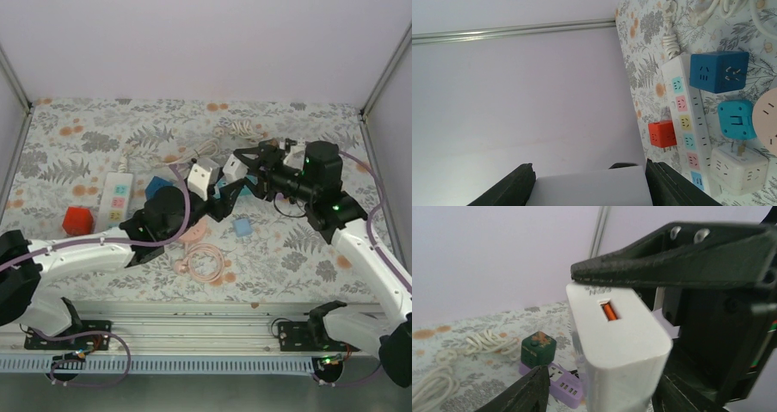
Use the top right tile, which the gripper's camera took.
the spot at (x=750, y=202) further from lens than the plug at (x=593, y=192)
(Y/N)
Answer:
Y
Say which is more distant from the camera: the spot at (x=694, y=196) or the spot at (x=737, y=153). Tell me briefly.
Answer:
Farther: the spot at (x=737, y=153)
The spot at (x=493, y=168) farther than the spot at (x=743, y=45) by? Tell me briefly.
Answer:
Roughly 38.0 centimetres.
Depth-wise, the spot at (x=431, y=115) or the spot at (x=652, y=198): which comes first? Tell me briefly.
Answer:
Closer: the spot at (x=652, y=198)
